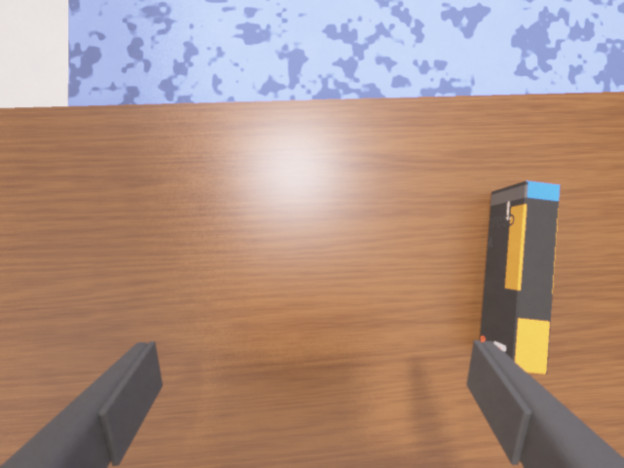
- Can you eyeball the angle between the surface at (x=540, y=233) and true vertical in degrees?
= 90
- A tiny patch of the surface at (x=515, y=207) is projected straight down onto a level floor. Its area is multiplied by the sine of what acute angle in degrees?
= 0
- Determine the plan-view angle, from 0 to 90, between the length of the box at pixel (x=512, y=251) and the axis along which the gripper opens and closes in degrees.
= 83
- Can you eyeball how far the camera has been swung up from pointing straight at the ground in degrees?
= 4
